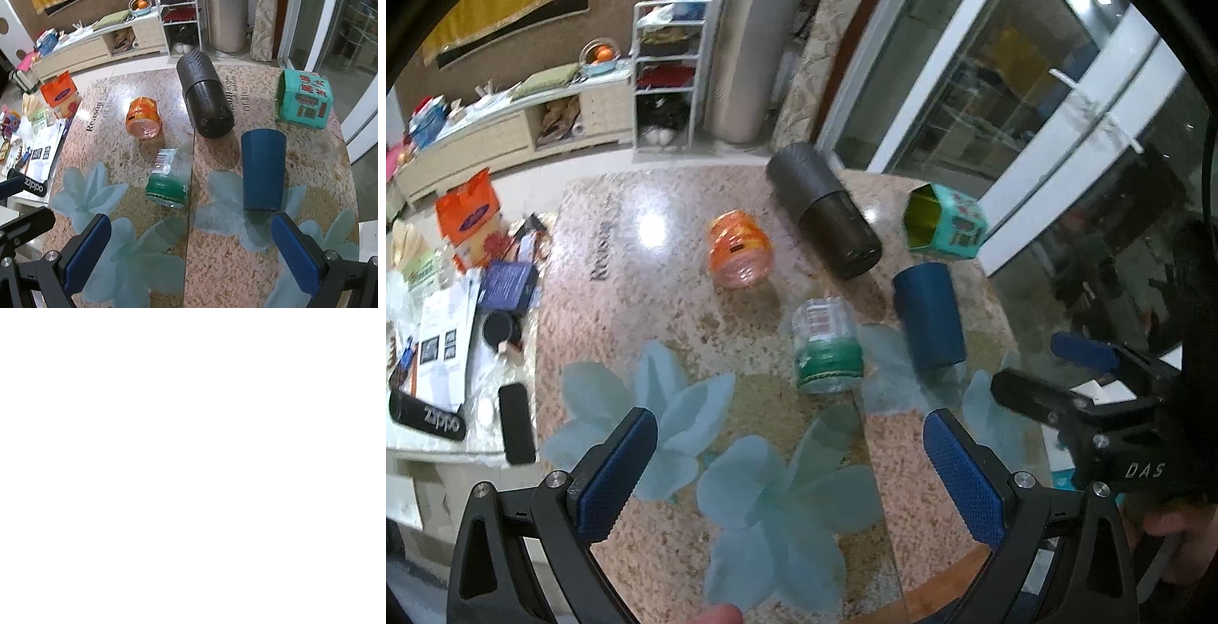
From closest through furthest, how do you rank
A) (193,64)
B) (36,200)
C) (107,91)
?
(193,64), (107,91), (36,200)

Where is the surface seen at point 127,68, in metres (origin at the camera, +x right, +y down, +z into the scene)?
(-0.556, -0.773, 1.550)

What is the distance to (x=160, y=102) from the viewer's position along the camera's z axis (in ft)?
1.25

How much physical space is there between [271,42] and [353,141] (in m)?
1.04

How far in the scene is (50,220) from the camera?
0.10 metres

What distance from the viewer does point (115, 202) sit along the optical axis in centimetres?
30.0

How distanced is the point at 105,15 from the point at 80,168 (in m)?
1.88

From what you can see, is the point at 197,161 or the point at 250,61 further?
the point at 250,61

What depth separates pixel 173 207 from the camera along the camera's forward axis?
285mm

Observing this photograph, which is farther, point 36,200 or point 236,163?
point 36,200

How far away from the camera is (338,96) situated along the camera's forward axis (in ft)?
3.73

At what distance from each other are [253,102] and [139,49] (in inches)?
61.81

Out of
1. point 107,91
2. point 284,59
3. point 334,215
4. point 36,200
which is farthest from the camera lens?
point 284,59

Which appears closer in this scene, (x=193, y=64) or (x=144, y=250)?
(x=144, y=250)

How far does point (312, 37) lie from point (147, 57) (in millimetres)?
1437

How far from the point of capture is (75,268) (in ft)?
0.20

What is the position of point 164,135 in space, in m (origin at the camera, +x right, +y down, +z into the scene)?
(-0.045, -0.034, 0.344)

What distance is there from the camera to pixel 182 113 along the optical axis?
1.185 ft

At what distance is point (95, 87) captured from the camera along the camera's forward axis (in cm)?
44.2

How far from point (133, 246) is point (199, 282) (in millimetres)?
114

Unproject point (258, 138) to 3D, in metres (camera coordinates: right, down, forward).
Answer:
(0.093, -0.021, 0.244)

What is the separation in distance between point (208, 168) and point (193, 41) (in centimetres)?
153.1

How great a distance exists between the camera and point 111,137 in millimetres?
359
